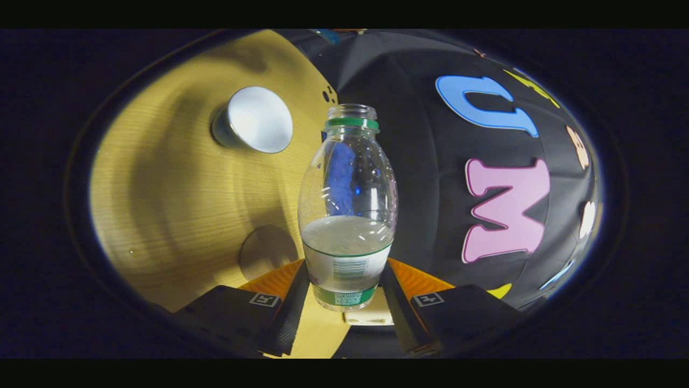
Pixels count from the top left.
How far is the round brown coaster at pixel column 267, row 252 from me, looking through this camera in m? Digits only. 0.162
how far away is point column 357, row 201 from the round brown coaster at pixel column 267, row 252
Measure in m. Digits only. 0.134
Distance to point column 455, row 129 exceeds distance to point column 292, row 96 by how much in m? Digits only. 0.103
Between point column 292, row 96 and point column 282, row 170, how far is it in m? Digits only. 0.179
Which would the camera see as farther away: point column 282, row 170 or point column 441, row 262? point column 441, row 262
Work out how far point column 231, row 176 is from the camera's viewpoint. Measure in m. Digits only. 0.123
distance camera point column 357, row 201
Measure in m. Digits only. 0.090
